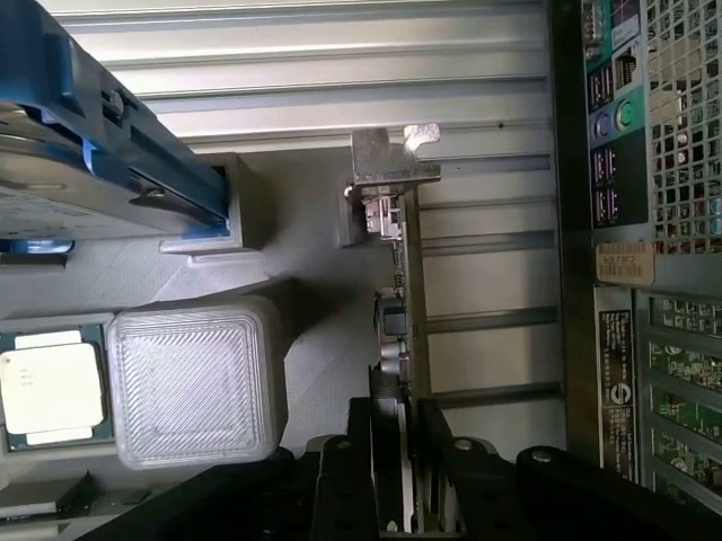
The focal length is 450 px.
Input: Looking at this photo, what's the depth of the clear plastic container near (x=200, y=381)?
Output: The clear plastic container near (x=200, y=381) sits about 7.6 centimeters away.
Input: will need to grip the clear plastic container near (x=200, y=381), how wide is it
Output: About 2.9 centimeters.
